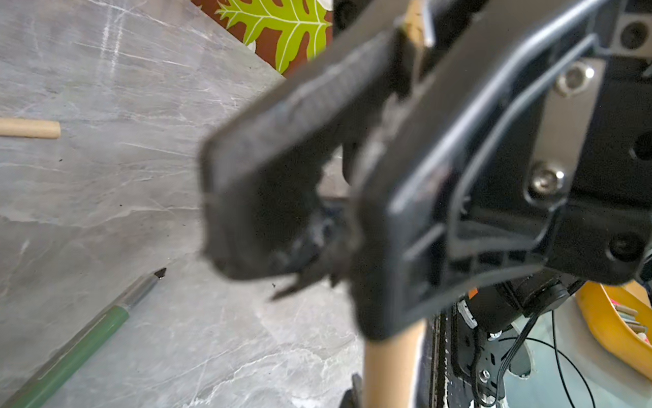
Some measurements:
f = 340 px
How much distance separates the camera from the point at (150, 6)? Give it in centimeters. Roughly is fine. The depth is 56cm.
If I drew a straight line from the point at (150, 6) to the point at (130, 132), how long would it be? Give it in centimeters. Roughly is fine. Looks like 29cm.
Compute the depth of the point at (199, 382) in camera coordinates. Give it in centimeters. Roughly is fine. Maybe 24cm.
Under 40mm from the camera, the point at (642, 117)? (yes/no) No.
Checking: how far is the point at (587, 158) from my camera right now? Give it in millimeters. 80mm or so.
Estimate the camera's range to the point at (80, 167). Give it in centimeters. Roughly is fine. The camera is 31cm from the point at (80, 167).
